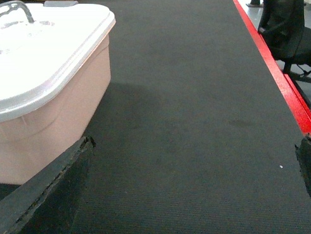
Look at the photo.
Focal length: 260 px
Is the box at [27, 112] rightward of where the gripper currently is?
no
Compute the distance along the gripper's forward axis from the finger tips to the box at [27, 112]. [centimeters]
roughly 12 cm
